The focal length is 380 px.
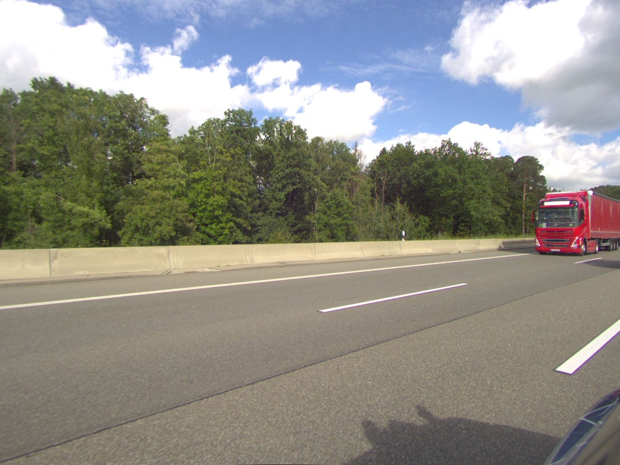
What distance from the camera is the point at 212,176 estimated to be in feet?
156

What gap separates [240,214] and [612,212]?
125ft

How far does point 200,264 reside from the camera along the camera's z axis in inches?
529

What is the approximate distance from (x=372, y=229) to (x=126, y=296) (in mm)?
56980

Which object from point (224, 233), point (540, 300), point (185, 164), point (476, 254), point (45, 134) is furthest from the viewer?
point (185, 164)

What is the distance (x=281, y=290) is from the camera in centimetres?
934

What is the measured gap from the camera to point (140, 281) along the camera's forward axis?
10.2 metres

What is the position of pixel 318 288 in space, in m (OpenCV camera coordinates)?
(0.20, 1.34, 9.62)

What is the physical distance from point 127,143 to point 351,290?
53861 millimetres

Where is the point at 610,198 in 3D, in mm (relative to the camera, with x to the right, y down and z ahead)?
(22075, -2395, 30016)

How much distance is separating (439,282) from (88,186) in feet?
128

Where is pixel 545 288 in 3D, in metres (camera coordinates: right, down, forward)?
(5.97, 1.37, 10.27)

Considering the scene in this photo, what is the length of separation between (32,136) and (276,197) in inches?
1400

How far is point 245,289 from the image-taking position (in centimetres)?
922

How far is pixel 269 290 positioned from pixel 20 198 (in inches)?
1343

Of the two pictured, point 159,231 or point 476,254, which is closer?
point 476,254

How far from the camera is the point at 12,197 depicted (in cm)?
3225

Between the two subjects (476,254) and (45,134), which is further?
(45,134)

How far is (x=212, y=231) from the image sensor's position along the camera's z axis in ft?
151

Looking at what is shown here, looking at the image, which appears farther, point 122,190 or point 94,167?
point 122,190

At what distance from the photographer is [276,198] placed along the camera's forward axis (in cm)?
6598

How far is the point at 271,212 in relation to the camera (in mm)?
66417

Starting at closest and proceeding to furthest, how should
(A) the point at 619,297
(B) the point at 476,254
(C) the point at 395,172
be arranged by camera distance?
(A) the point at 619,297, (B) the point at 476,254, (C) the point at 395,172
